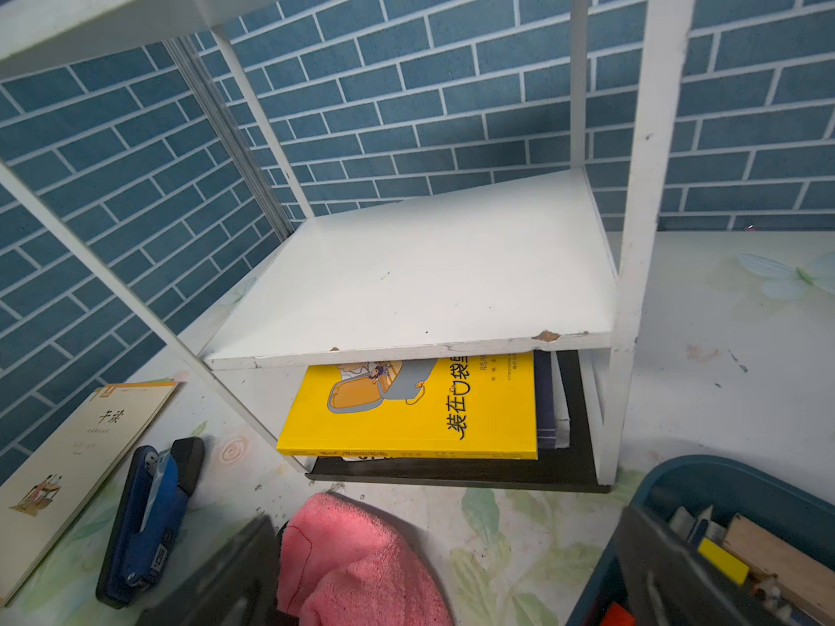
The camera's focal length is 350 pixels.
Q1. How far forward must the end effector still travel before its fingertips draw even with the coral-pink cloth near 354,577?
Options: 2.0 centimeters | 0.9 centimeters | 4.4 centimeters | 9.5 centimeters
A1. 9.5 centimeters

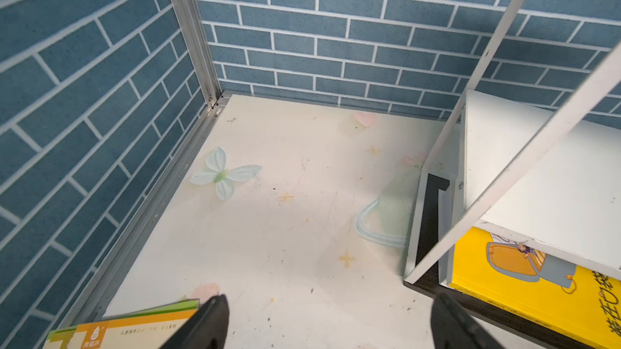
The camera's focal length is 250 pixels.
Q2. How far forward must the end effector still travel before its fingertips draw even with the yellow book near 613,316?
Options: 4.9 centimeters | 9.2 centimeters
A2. 9.2 centimeters

